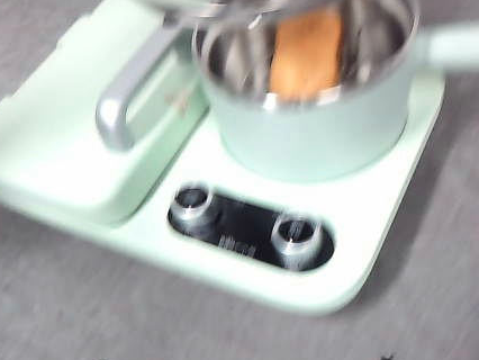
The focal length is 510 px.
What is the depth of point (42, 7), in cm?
70.0
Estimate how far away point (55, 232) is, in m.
0.482
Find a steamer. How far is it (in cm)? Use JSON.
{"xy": [309, 135], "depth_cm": 34.0}
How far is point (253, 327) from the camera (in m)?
0.393
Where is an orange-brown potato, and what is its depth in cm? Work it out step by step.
Pixel: (307, 51)
Edge pixels: (275, 50), (340, 55)
Size in pixels = √((340 − 275)² + (55 − 50)²) = 65 px
True size ≈ 4.5 cm
Distance from the camera = focal length × true size / size in pixels = 510 × 4.5 / 65 = 35.3 cm
